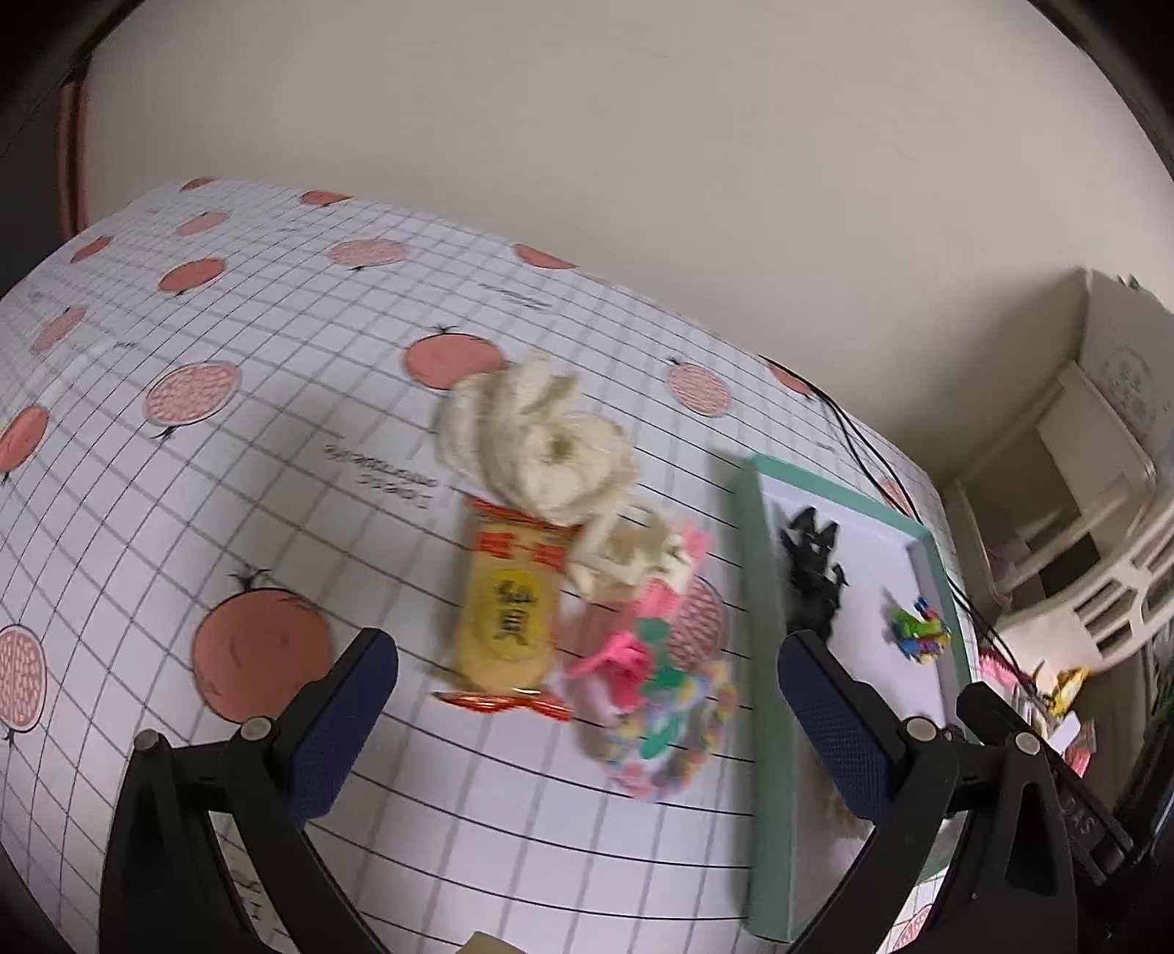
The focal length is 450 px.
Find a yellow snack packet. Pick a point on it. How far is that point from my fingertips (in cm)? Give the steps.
Where the fingertips would meet: at (584, 621), depth ≈ 13.1 cm
Yellow snack packet: at (511, 597), depth ≈ 17.8 cm
Forward = object depth - fingertip depth = 17.8 - 13.1 = 4.7 cm
Right of the fingertips ≈ -2.9 cm
Down from the fingertips ≈ 0.3 cm
Total distance = √(forward² + right² + down²) = √(4.7² + (-2.9)² + 0.3²) = 5.5 cm
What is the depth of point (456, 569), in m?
0.204
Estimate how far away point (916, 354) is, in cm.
42.1
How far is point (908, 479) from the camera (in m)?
0.438
